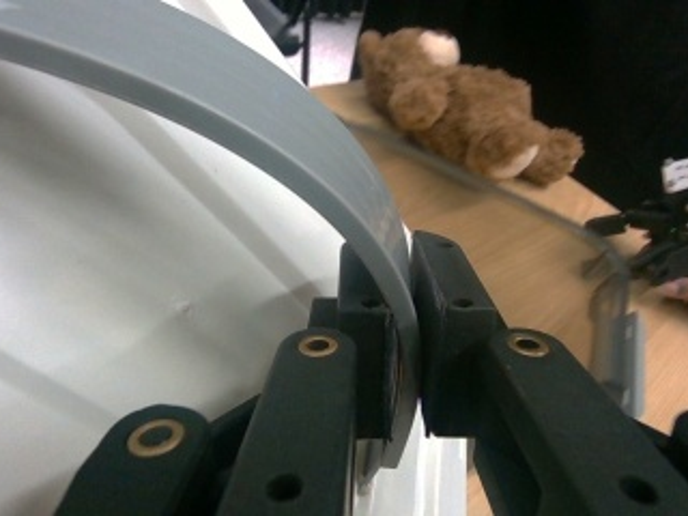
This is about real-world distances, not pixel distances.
**Question:** Any idea how far point 493,95 is from point 388,41?
**Answer:** It comes to 17.4 cm.

**Question:** Between point 435,136 and point 456,364, what's the distance?
**Answer:** The distance is about 51.8 cm.

**Question:** depth from camera for point 388,41
**Answer:** The depth is 62.1 cm.

**Question:** Camera distance of point 493,95?
**Answer:** Looks like 53.6 cm.

**Question:** Given point 613,41 and point 428,160, return the one farther from the camera.
**Answer:** Looks like point 613,41.

**Question:** Assess if point 274,155 is at a larger distance from the camera than point 435,136. Reply YES or NO.
**Answer:** NO

